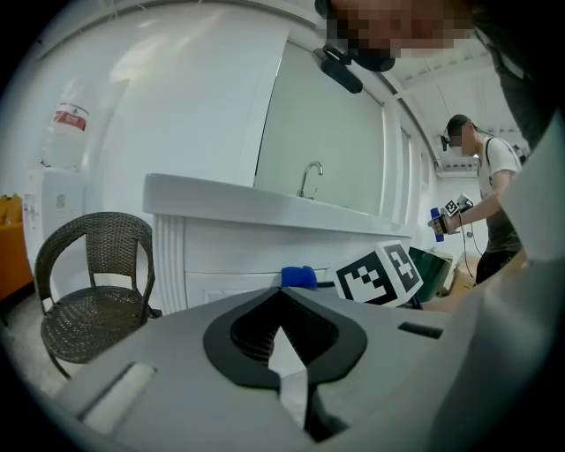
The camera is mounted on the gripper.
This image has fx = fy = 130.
Report the depth value at the blue cloth at 298,276.
The camera is 23 centimeters from the blue cloth at 298,276.
Is point 211,139 nearer the camera than point 338,212, or is it the reverse?
Point 338,212, by the look of it.
Measure how far the blue cloth at 298,276 and the faucet at 304,179 are from each other.
Straight line: 65 centimeters.
I want to know how far the faucet at 304,179 is from the camera.
77 centimeters from the camera.
